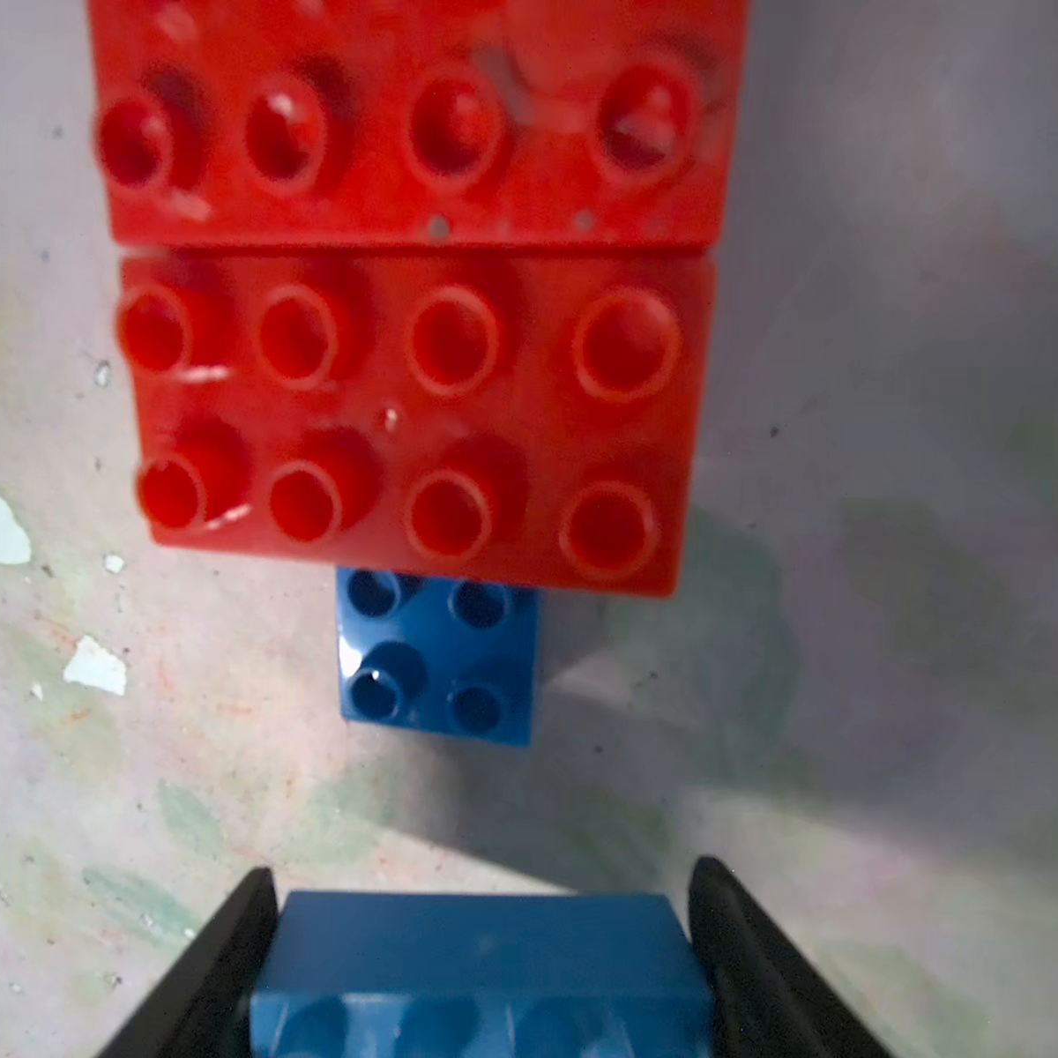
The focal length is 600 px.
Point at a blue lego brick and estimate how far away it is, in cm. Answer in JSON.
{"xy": [391, 975], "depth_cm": 7.9}
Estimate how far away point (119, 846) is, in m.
0.147
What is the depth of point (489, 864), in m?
0.125
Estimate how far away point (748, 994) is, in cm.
7.3
